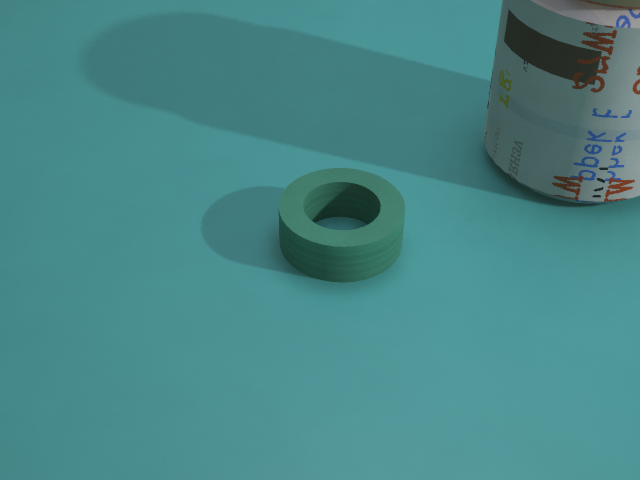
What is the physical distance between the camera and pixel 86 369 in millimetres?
353

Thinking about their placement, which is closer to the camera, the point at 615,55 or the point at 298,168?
the point at 615,55

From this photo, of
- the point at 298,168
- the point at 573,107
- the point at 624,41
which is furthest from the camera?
the point at 298,168

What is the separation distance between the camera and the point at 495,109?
0.433 m

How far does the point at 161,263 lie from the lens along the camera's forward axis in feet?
1.304

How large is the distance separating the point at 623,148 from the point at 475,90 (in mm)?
115

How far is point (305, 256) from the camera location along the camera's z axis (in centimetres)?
38.7

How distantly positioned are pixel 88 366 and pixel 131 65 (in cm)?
21.6

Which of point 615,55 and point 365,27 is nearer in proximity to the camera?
point 615,55

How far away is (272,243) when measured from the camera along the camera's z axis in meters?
0.408

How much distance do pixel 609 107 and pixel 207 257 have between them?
0.574 ft

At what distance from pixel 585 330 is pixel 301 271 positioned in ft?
0.374

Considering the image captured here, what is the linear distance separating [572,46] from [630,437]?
5.98 inches

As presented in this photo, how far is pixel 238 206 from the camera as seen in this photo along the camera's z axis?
427 millimetres

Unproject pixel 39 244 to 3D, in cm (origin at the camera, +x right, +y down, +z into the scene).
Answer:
(-11.8, 0.2, 40.6)

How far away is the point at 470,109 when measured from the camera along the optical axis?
0.488 metres

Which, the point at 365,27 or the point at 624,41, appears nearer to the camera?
the point at 624,41

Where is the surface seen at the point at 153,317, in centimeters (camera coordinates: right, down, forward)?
(-6.4, 3.0, 37.4)

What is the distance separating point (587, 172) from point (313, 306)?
5.25 inches

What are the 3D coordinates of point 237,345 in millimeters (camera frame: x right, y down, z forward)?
(-31, 40, 363)

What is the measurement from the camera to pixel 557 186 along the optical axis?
422 mm

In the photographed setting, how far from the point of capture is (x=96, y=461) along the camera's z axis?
0.322 metres

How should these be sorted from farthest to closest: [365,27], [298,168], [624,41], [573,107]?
[365,27], [298,168], [573,107], [624,41]
